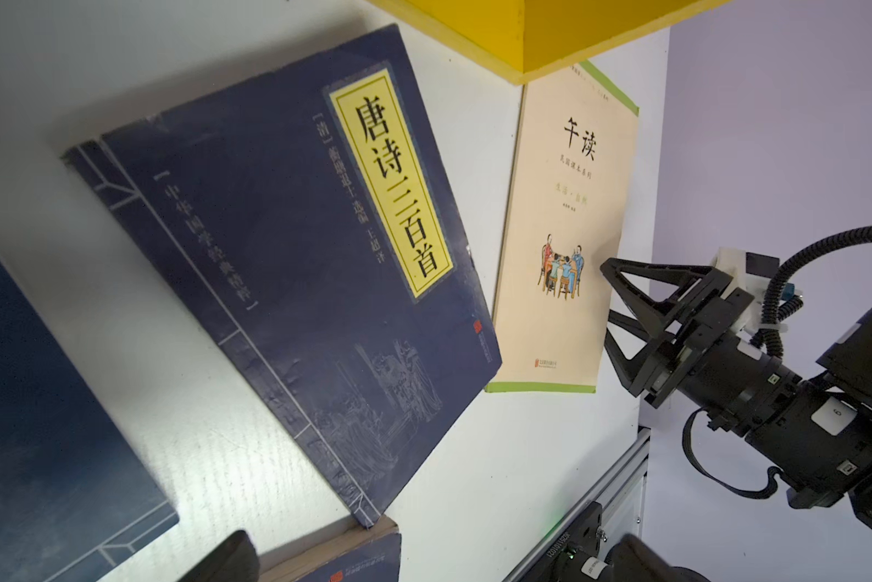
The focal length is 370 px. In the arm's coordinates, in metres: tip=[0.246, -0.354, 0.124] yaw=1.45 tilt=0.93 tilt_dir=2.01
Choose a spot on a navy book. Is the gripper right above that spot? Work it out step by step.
Navy book: pixel (279, 193)
Going straight down, the gripper lands at: (268, 460)
Gap right in the picture ≈ -0.002 m
Gap up in the picture ≈ 0.100 m
Picture right, in the arm's axes = (cos(yaw), sin(yaw)) = (cos(1.45), sin(1.45)) = (0.121, 0.993)
Picture up, in the arm's axes = (-sin(yaw), cos(yaw)) = (-0.993, 0.121)
Move = gap right × picture right + gap up × picture up = -0.002 × (0.121, 0.993) + 0.100 × (-0.993, 0.121) = (-0.100, 0.010) m
Goal = tip + move = (0.246, -0.354) + (-0.100, 0.010) = (0.146, -0.344) m
Length of the move = √((-0.100)² + 0.010²) = 0.100 m
Lined up (within 0.02 m)? 0.100 ≥ 0.02, so no
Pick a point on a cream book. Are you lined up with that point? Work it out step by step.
Cream book: pixel (576, 147)
Going straight down, the gripper lands at: (268, 460)
Gap right in the picture ≈ 0.247 m
Gap up in the picture ≈ 0.192 m
Picture right, in the arm's axes = (cos(yaw), sin(yaw)) = (cos(1.45), sin(1.45)) = (0.121, 0.993)
Picture up, in the arm's axes = (-sin(yaw), cos(yaw)) = (-0.993, 0.121)
Move = gap right × picture right + gap up × picture up = 0.247 × (0.121, 0.993) + 0.192 × (-0.993, 0.121) = (-0.161, 0.269) m
Goal = tip + move = (0.246, -0.354) + (-0.161, 0.269) = (0.085, -0.085) m
Length of the move = √((-0.161)² + 0.269²) = 0.313 m
Lined up (within 0.02 m)? 0.313 ≥ 0.02, so no
